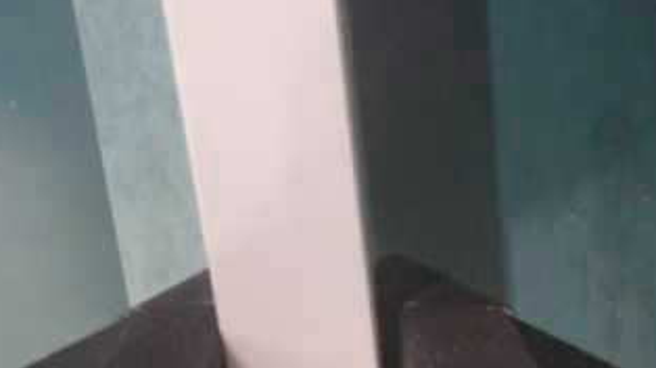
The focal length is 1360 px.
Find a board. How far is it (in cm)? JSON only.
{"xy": [247, 30], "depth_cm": 11.3}
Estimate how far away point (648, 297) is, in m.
0.157
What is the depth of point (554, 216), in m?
0.152
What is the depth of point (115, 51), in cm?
14.1
